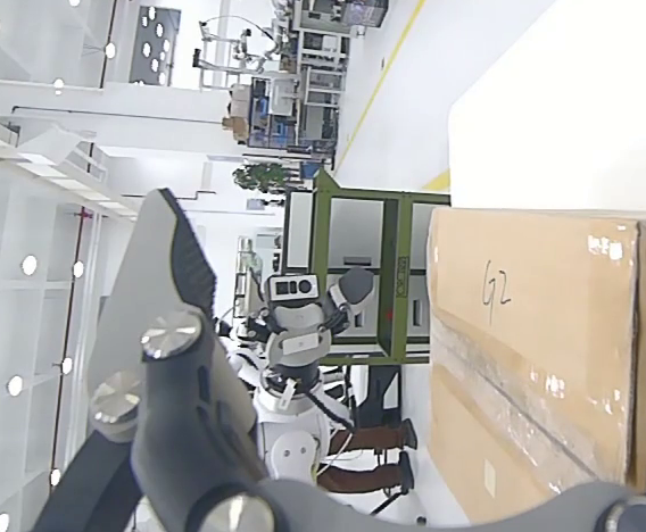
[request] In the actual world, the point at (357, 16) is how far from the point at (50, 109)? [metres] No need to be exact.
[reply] Approx. 3.75 m
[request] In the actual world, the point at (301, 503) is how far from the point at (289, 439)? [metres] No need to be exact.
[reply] Approx. 0.63 m
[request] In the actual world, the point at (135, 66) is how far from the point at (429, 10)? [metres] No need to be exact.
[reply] Approx. 4.64 m
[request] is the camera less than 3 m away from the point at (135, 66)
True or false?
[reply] False
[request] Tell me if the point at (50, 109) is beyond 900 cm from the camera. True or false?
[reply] False
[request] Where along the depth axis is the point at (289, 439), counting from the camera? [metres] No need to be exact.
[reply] Approx. 0.68 m
